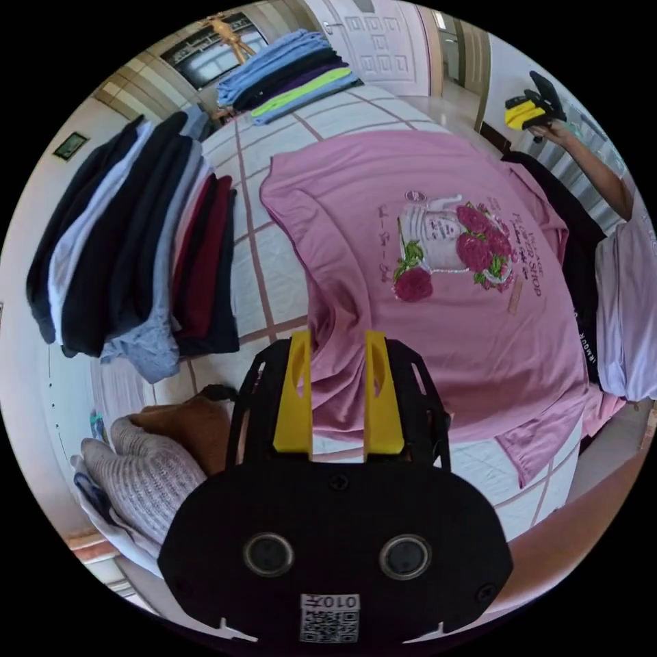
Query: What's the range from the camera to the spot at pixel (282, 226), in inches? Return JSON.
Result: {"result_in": 11}
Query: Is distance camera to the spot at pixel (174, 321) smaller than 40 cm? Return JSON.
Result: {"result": true}
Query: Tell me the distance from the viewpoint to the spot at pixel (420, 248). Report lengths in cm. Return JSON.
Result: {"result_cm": 22}
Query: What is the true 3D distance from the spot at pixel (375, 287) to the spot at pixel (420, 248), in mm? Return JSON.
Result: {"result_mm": 82}
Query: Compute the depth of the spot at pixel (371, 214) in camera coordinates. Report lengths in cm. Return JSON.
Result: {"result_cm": 24}
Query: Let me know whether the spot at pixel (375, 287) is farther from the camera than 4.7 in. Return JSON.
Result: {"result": true}
